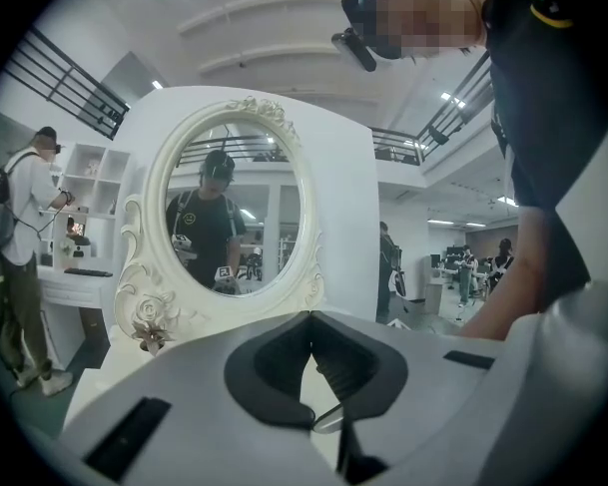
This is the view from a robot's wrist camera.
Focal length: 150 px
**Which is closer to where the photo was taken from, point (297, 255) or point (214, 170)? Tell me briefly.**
From the camera's viewpoint, the closer of point (297, 255) and point (214, 170) is point (214, 170).

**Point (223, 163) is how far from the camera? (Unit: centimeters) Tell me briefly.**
Looking through the camera, point (223, 163) is about 40.4 centimeters away.

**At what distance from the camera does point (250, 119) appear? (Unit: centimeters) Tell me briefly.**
The camera sees point (250, 119) at a depth of 39.8 centimeters.

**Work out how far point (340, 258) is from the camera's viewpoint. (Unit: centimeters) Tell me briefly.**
Point (340, 258) lies at roughly 84.9 centimeters from the camera.

